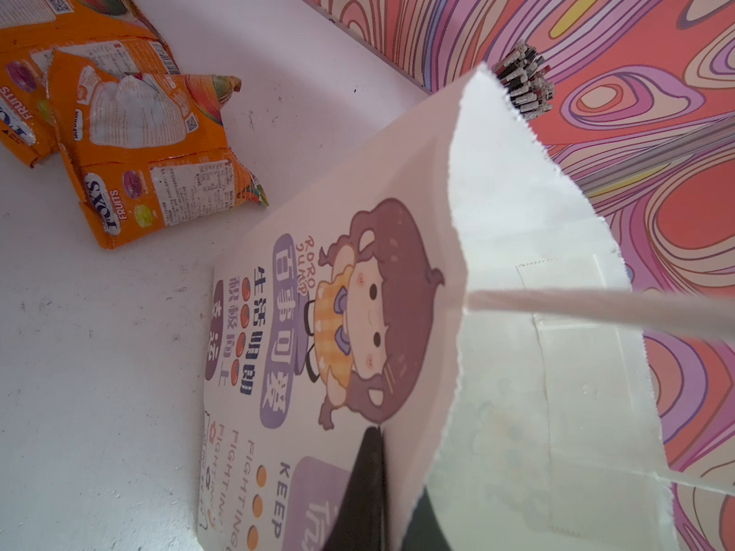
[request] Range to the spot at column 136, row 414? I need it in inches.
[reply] 10in, roughly.
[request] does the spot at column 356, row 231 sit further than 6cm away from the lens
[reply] Yes
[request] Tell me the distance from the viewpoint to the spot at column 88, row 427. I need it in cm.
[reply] It's about 23cm away.
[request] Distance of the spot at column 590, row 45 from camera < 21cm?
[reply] No
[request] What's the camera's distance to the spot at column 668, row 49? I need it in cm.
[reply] Roughly 50cm from the viewpoint.
